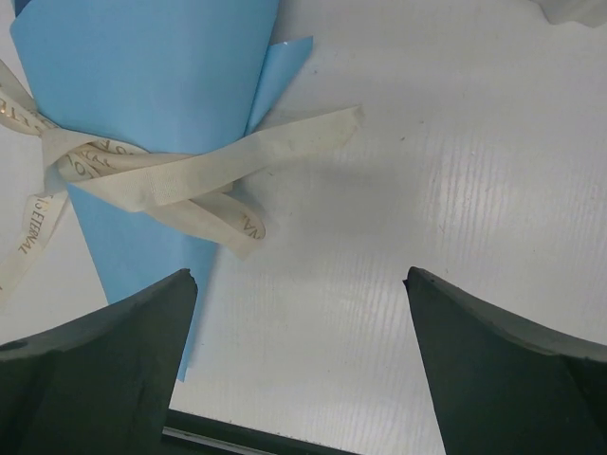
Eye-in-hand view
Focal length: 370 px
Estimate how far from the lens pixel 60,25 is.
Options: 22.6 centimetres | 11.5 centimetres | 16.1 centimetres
22.6 centimetres
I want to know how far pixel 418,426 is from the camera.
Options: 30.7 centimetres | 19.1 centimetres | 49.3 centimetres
30.7 centimetres
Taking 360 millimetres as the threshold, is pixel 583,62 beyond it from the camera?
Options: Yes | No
No
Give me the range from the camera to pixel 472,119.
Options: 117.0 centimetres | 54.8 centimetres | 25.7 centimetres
25.7 centimetres
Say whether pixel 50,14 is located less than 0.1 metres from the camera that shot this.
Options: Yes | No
No
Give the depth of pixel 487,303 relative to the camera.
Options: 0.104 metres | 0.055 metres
0.104 metres
